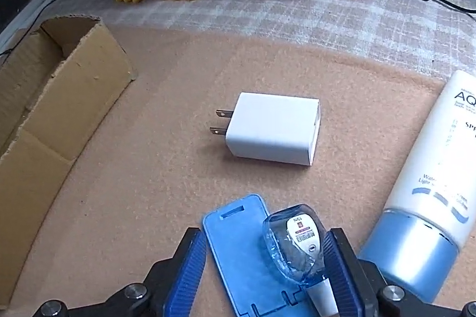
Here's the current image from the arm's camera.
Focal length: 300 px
In a horizontally mirrored copy of this shot, the white charger sits on which side of the AQUA sunscreen tube, right or left?
Answer: right
After a horizontal flip of the picture, would the white charger sit further to the left or right than the AQUA sunscreen tube?
Answer: right
